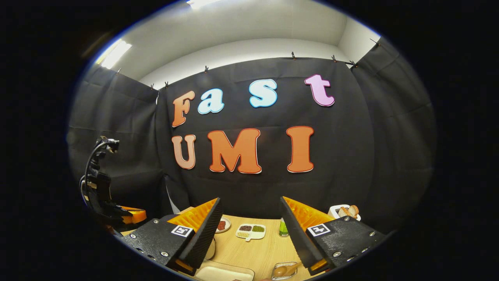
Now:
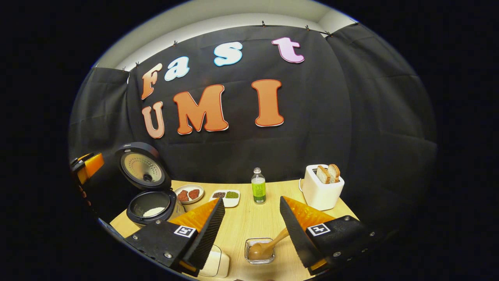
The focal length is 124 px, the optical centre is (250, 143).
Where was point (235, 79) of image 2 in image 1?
[270, 124]
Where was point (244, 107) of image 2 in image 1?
[278, 153]
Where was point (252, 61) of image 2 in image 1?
[287, 105]
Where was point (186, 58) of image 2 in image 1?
[220, 92]
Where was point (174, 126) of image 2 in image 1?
[206, 162]
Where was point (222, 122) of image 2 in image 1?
[256, 166]
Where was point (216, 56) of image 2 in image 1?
[251, 95]
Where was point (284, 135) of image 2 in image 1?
[312, 180]
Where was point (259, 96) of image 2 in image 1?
[293, 143]
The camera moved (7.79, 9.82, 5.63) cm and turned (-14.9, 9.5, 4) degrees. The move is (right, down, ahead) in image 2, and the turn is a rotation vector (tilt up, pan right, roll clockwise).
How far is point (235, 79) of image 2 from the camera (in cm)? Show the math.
Same point in image 1: (270, 124)
Lens distortion: too large to triangulate
Depth ≈ 64.1 cm
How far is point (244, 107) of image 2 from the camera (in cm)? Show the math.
Same point in image 1: (278, 153)
Lens distortion: too large to triangulate
Depth ≈ 68.0 cm
